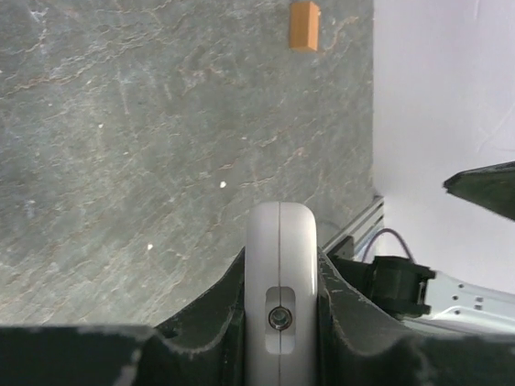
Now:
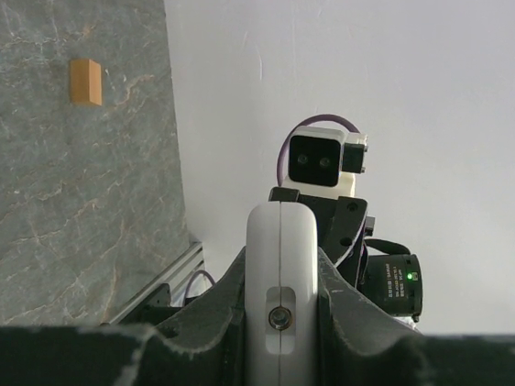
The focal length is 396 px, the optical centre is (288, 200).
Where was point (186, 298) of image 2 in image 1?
[367, 252]
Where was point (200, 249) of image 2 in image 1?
[381, 204]
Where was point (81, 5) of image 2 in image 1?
out of view
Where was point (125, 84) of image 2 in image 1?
[333, 28]
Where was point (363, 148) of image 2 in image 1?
out of view
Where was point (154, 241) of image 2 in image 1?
[344, 193]
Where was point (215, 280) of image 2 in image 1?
[393, 237]
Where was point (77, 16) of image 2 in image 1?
out of view
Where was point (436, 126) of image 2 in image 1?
out of view
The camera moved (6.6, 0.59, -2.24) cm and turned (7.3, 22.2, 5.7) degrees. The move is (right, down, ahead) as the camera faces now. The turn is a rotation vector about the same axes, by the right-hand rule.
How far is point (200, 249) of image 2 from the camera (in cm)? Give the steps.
Same point in image 1: (381, 204)
Lens distortion: small
Corrected for the turn = (381, 204) rotated by (-7.3, -22.2, -5.7) degrees = (228, 253)
Shift in x = 228 − 200 = 28 px
Pixels from centre = 228 − 288 = -60 px
Depth = (focal length × move right − pixels from centre × move ahead) ÷ shift = (396 × 6.6 − (-60) × (-2.24)) ÷ 28 = (2613.6 − 134.4) ÷ 28 = 2479.2 ÷ 28 = 88.5 cm
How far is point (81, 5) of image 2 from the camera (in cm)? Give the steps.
Same point in image 1: out of view, so can't triangulate
Estimated depth ≈ 48.3 cm
